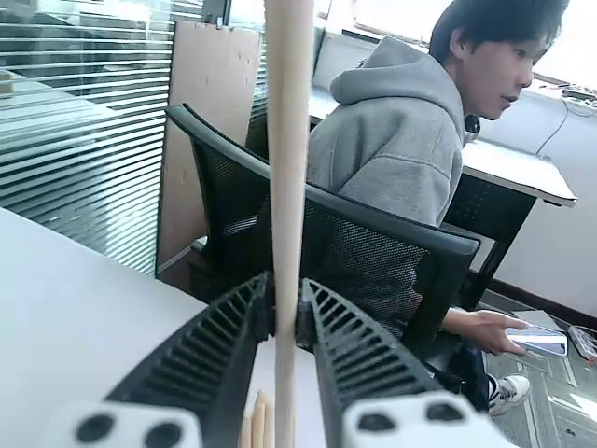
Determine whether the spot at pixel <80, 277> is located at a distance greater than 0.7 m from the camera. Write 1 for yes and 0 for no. 0
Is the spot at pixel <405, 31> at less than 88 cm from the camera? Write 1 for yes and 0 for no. 0
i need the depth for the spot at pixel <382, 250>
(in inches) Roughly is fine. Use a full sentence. The estimated depth of the spot at pixel <382, 250> from the camera is 21 in.
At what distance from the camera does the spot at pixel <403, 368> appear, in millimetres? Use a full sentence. The spot at pixel <403, 368> appears at a camera distance of 90 mm.
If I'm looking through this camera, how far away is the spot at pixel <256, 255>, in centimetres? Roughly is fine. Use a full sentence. The depth of the spot at pixel <256, 255> is 65 cm.
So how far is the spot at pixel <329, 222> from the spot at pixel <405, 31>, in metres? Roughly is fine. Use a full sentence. Measured point to point, the spot at pixel <329, 222> and the spot at pixel <405, 31> are 1.86 m apart.
